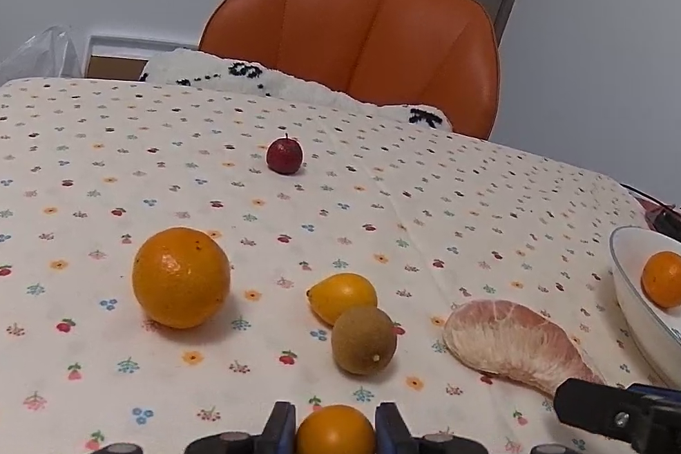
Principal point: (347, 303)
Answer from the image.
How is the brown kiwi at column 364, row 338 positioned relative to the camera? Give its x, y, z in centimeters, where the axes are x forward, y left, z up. 18.8, -0.9, -1.6
